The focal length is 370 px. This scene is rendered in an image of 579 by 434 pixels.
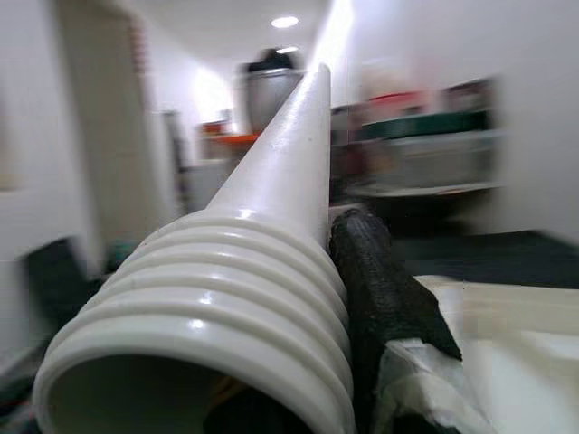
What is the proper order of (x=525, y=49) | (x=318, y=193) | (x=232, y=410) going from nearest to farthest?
(x=232, y=410), (x=318, y=193), (x=525, y=49)

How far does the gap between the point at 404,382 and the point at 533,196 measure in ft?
3.283

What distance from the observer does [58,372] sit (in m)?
0.065

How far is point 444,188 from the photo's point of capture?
0.946 metres

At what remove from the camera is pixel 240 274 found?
7.0 centimetres

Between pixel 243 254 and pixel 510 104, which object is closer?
pixel 243 254

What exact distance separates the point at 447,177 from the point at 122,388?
98.2cm

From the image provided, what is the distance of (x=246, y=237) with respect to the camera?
0.070 meters

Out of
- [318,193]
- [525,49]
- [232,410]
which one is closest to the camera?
[232,410]

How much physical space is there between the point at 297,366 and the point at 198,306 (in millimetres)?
20

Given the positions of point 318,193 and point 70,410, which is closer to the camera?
point 70,410

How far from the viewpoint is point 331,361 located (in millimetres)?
67

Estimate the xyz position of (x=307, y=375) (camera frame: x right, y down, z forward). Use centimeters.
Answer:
(0.3, 2.8, 6.3)

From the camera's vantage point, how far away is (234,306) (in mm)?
66

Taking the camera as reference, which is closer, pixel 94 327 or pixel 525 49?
pixel 94 327

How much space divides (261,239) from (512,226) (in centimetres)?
105.7

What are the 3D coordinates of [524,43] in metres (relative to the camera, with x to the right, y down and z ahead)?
(0.558, -0.406, 0.876)

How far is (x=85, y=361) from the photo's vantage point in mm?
66

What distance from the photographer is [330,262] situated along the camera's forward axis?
0.233ft

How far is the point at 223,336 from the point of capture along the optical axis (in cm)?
6.2

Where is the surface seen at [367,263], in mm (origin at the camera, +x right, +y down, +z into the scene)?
(15, 10, 72)

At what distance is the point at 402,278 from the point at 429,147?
93.5cm
